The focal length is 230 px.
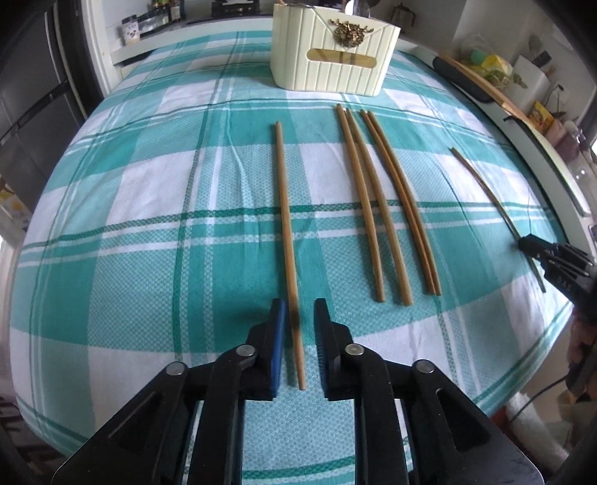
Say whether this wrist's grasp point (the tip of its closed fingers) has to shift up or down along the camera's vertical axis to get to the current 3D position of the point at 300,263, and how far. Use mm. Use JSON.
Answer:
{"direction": "up", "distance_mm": 24}

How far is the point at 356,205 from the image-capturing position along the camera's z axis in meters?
0.177

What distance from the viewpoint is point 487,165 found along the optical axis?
0.251 metres

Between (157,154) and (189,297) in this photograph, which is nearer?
(189,297)

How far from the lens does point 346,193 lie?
18.2cm

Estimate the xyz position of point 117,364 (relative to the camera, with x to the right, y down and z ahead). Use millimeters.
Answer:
(-118, 77, 102)

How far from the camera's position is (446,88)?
0.404 meters

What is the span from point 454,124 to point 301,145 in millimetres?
312

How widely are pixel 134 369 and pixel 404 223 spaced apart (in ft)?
0.735

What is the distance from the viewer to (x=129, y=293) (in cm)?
12.7

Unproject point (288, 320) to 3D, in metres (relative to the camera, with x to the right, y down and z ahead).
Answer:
(-0.005, 0.043, 0.132)

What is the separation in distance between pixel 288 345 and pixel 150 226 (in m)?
0.132

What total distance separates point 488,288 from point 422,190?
4.53 inches

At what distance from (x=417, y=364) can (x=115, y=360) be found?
0.559 ft

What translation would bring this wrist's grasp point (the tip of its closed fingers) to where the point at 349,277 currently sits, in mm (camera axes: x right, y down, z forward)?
(35, -15, 18)

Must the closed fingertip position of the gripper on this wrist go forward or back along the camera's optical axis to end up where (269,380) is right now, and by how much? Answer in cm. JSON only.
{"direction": "back", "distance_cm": 6.4}

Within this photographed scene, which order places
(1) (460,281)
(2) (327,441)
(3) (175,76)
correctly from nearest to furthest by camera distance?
(2) (327,441)
(1) (460,281)
(3) (175,76)

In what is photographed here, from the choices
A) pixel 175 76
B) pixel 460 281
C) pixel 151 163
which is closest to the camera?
pixel 460 281

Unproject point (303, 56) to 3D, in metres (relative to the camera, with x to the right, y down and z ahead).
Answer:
(0.009, -0.238, 0.214)

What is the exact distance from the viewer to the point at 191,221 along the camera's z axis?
0.513ft

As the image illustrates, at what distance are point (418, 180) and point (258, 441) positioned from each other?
9.95 inches

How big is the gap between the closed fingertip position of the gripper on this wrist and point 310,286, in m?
0.019

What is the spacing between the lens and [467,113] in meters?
0.343

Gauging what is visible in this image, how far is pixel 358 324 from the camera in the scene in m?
0.134

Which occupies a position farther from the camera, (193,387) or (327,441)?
(327,441)

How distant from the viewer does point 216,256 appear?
0.147 m

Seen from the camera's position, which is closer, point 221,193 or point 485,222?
point 221,193
